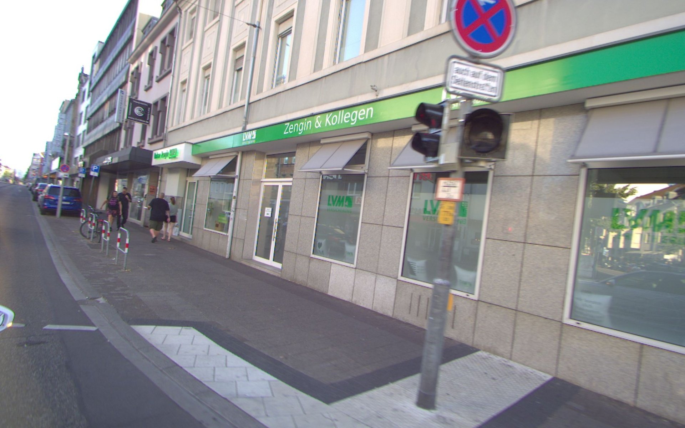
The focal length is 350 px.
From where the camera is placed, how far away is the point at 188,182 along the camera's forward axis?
15482 millimetres

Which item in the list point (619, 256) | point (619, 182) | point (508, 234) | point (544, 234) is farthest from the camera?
point (619, 182)

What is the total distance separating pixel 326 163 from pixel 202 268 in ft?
14.3

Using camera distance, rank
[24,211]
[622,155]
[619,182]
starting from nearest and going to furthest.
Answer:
[622,155] → [619,182] → [24,211]

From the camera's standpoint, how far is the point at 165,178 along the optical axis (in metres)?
17.0

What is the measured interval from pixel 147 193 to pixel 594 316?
20.5m

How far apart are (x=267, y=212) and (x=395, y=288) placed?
5.30 metres

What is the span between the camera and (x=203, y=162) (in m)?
13.5

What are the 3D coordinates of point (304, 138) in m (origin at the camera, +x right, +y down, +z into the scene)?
(-0.91, -1.88, 8.06)

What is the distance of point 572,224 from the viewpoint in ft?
14.0

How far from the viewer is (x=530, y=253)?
4594 mm

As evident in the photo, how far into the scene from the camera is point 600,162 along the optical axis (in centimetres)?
360

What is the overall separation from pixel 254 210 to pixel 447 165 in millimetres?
8186

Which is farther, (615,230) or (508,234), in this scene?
(508,234)

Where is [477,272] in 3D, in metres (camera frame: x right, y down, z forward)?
(1.95, 0.69, 5.14)

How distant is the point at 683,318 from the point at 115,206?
1819 cm

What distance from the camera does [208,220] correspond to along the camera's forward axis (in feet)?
42.1

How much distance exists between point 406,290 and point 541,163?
2.74m

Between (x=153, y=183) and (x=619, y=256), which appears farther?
(x=153, y=183)

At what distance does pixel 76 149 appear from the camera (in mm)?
52006

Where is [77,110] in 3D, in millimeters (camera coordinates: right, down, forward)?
(-41569, -16915, 54907)

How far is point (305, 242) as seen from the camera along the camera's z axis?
8.19 m

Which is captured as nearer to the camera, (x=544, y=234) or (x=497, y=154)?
(x=497, y=154)
